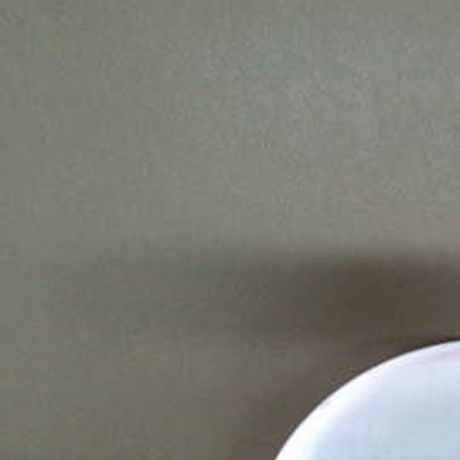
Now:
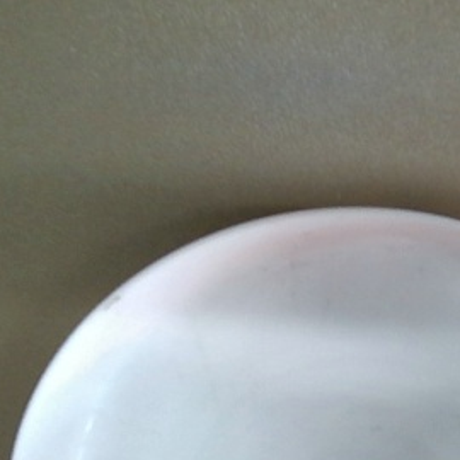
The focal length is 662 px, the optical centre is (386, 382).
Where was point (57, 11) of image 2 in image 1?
[280, 229]
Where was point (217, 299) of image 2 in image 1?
[380, 397]
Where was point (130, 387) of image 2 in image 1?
[322, 458]
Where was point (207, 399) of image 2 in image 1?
out of view
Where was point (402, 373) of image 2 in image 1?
out of view
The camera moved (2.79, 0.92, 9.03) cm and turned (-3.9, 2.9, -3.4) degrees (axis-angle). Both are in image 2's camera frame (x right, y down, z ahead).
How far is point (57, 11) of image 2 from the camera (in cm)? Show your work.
Match in image 1: (280, 229)
Lens distortion: too large to triangulate
Depth by eye: about 15.0 cm
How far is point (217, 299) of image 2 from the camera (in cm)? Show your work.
Match in image 1: (380, 397)
Lens distortion: small
Without the rotation = (380, 397) rotated by (3.9, -2.9, 3.4) degrees = (347, 351)
Disparity in x = 347 - 217 = 130 px
Pixels from centre = 347 - 386 = -39 px
Depth = (focal length * move right - pixels from centre * move ahead) / disparity = (662 * 2.79 - (-39) * 9.03) / 130 = (1846.98 - (-352.17)) / 130 = 2199.15 / 130 = 16.9 cm
